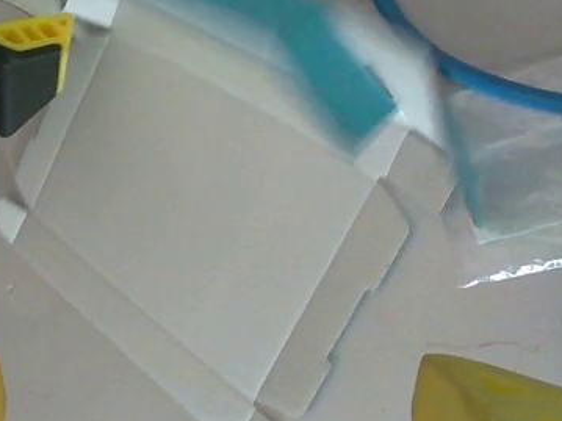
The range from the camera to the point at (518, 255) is 268mm.
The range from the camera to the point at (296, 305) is 310mm.
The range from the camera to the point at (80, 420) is 366mm.
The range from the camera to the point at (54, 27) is 290mm.
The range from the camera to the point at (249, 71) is 324mm.
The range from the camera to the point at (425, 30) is 288mm.
